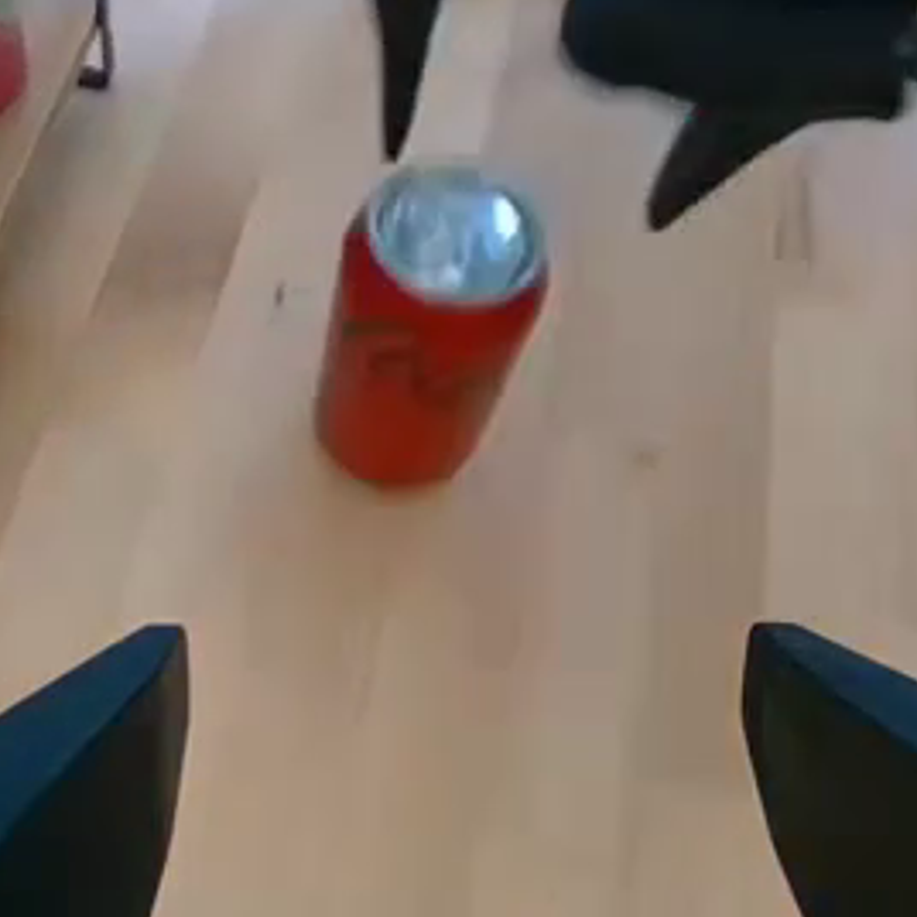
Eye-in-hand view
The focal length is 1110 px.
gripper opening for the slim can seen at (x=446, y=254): 0.06 metres
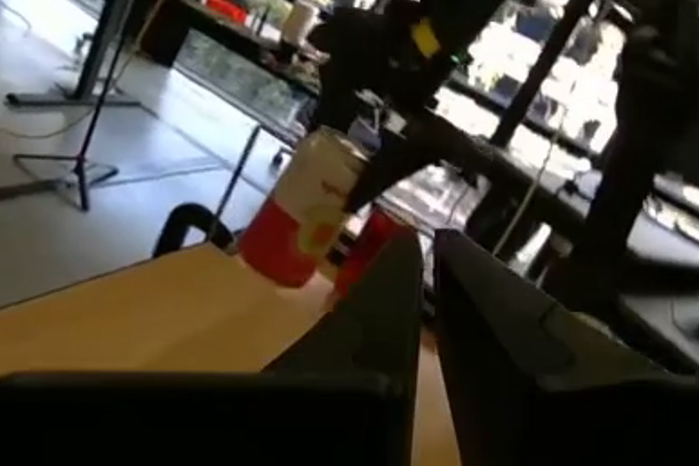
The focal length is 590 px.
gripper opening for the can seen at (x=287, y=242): 0.06 metres
